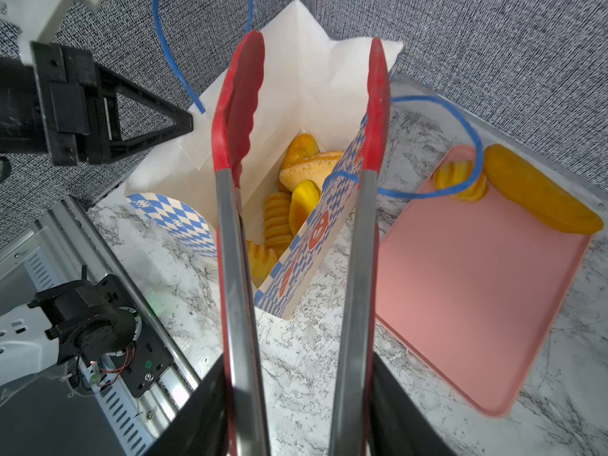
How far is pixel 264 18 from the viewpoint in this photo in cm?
65.2

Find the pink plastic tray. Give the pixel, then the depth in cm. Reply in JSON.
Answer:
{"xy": [473, 296], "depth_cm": 43.7}

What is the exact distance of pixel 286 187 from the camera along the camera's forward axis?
46.3 centimetres

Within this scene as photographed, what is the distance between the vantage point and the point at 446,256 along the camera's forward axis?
460 mm

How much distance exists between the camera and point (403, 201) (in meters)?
0.51

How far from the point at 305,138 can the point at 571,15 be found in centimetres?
44.6

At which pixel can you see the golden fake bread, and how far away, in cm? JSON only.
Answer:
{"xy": [309, 172], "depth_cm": 42.2}

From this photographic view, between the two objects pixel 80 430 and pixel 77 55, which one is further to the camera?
pixel 80 430

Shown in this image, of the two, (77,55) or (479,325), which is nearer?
(77,55)

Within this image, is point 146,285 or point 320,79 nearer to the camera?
point 320,79

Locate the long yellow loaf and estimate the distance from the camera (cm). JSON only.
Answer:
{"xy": [538, 191], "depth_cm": 44.0}

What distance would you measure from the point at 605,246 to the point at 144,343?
31.54 inches

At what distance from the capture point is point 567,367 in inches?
15.81

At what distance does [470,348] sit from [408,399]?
43.1 centimetres

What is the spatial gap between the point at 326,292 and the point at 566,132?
1.782 ft

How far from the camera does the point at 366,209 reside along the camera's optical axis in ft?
0.33

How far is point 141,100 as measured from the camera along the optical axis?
0.694 ft

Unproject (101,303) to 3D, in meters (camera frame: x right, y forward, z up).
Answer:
(-0.275, 0.351, -0.096)

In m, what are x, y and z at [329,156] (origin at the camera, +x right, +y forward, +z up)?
(0.039, 0.404, 0.105)

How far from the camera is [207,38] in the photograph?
575 millimetres
